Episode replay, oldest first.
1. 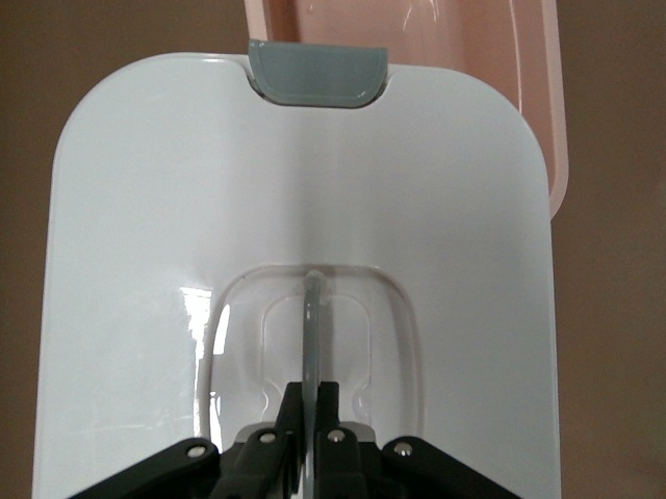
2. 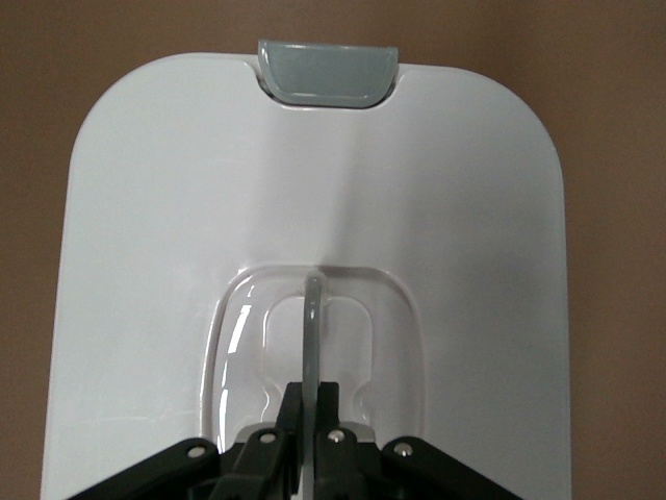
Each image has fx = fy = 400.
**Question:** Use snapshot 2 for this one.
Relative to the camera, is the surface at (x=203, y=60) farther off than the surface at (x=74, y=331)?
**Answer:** yes

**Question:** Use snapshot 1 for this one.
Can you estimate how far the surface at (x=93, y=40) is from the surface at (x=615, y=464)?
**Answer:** 29.6 inches

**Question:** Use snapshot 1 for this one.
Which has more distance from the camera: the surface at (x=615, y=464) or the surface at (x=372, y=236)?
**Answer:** the surface at (x=615, y=464)

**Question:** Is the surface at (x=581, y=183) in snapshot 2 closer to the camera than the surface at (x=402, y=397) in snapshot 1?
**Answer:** no

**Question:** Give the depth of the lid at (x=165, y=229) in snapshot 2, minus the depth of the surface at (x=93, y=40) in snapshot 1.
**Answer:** -7.6 inches

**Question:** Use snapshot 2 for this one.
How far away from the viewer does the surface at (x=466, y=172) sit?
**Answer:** 8.4 inches

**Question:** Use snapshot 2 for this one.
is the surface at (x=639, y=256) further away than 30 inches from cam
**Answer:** no

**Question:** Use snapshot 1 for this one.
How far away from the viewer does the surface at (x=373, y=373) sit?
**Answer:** 7.2 inches

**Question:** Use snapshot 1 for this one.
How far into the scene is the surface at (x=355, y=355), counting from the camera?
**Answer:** 7.2 inches

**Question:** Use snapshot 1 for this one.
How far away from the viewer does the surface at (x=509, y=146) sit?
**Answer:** 7.5 inches

